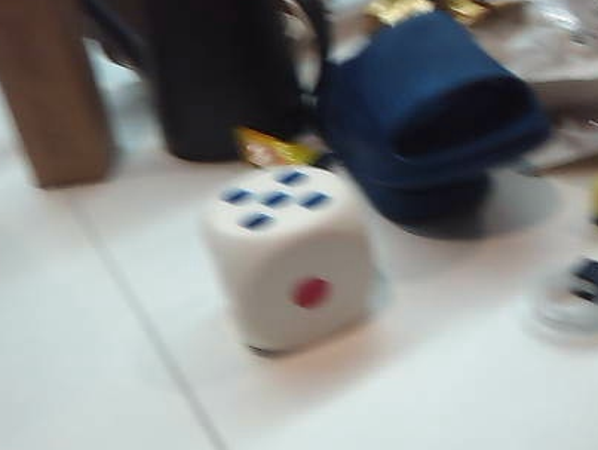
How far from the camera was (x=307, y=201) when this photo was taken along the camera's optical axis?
0.366 m

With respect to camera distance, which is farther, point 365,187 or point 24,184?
point 24,184

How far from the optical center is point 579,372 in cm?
33.6

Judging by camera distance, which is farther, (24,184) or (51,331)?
(24,184)

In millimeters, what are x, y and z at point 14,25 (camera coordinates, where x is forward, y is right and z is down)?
(538, -218, -152)

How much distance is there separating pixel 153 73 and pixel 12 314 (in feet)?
0.788

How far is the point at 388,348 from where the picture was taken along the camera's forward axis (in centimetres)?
37.3

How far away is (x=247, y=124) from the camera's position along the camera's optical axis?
57.9cm

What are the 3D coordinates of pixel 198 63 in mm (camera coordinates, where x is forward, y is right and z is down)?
(559, -81, -130)

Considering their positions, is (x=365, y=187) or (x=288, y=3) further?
(x=288, y=3)

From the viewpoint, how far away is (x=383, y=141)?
43.1 centimetres

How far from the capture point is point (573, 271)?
0.381 m

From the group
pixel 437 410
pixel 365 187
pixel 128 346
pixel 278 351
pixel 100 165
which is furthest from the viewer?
pixel 100 165

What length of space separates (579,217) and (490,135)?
0.090 meters

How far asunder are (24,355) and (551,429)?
0.309 m

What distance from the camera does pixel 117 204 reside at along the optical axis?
56.9cm

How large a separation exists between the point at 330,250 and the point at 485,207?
0.555ft

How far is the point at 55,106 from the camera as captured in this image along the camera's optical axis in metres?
0.569

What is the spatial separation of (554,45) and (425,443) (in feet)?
1.199

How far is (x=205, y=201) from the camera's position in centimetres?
54.8

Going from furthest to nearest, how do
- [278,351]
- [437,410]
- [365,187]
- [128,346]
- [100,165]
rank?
1. [100,165]
2. [365,187]
3. [128,346]
4. [278,351]
5. [437,410]

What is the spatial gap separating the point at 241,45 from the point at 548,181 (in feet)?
0.859

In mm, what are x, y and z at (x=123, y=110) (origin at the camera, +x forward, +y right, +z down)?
(743, -188, -122)
